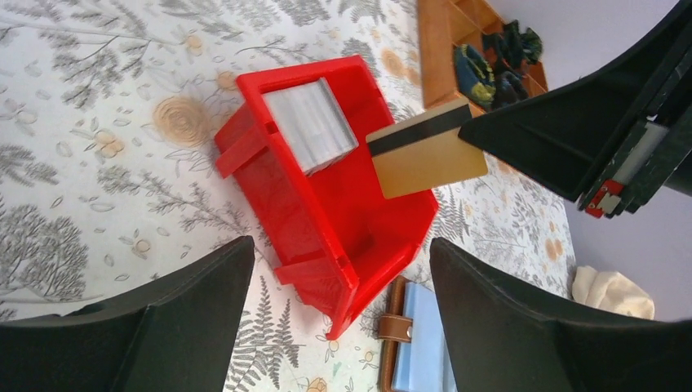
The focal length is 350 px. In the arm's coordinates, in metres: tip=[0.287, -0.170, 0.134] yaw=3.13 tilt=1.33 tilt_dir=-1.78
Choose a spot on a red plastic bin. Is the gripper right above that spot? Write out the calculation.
Red plastic bin: at (347, 234)
Spot straight below the gripper: (228, 280)
Gap right in the image ≈ 0.102 m
Gap up in the image ≈ 0.051 m
Image right, in the arm's axes = (cos(yaw), sin(yaw)) = (cos(3.13), sin(3.13)) = (-1.000, 0.012)
Image up, in the arm's axes = (-sin(yaw), cos(yaw)) = (-0.012, -1.000)
Move = gap right × image right + gap up × image up = 0.102 × (-1.000, 0.012) + 0.051 × (-0.012, -1.000) = (-0.103, -0.050) m
New position = tip + move = (0.287, -0.170) + (-0.103, -0.050) = (0.184, -0.220) m
Length of the move = √((-0.103)² + (-0.050)²) = 0.114 m
Lined up (within 0.02 m)? 0.114 ≥ 0.02, so no
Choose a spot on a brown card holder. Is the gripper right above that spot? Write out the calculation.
Brown card holder: at (395, 324)
Spot straight below the gripper: (228, 280)
Gap right in the image ≈ 0.146 m
Gap up in the image ≈ -0.024 m
Image right, in the arm's axes = (cos(yaw), sin(yaw)) = (cos(3.13), sin(3.13)) = (-1.000, 0.012)
Image up, in the arm's axes = (-sin(yaw), cos(yaw)) = (-0.012, -1.000)
Move = gap right × image right + gap up × image up = 0.146 × (-1.000, 0.012) + (-0.024) × (-0.012, -1.000) = (-0.146, 0.026) m
New position = tip + move = (0.287, -0.170) + (-0.146, 0.026) = (0.141, -0.144) m
Length of the move = √((-0.146)² + 0.026²) = 0.148 m
Lined up (within 0.02 m)? 0.148 ≥ 0.02, so no
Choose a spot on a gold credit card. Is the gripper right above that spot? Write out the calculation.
Gold credit card: at (423, 159)
Spot straight below the gripper: (228, 280)
Gap right in the image ≈ 0.092 m
Gap up in the image ≈ 0.082 m
Image right, in the arm's axes = (cos(yaw), sin(yaw)) = (cos(3.13), sin(3.13)) = (-1.000, 0.012)
Image up, in the arm's axes = (-sin(yaw), cos(yaw)) = (-0.012, -1.000)
Move = gap right × image right + gap up × image up = 0.092 × (-1.000, 0.012) + 0.082 × (-0.012, -1.000) = (-0.093, -0.081) m
New position = tip + move = (0.287, -0.170) + (-0.093, -0.081) = (0.194, -0.251) m
Length of the move = √((-0.093)² + (-0.081)²) = 0.123 m
Lined up (within 0.02 m)? 0.123 ≥ 0.02, so no
